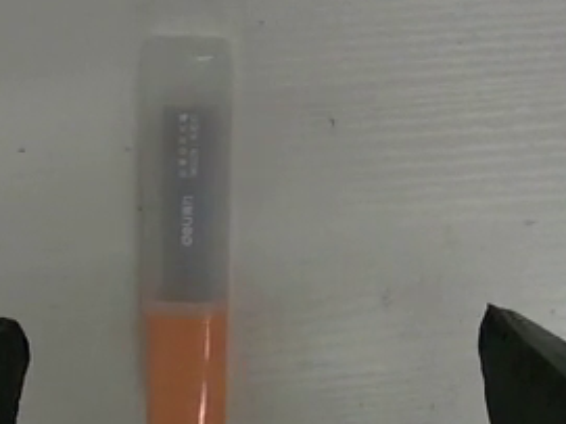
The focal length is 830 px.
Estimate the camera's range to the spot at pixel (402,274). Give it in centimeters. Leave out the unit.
24.3
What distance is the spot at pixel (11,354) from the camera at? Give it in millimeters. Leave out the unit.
143
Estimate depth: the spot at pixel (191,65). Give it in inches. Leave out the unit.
9.0
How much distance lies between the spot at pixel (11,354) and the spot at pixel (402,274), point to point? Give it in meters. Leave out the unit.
0.130
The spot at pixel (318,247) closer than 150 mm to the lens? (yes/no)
no
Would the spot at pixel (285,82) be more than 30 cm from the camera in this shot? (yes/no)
no
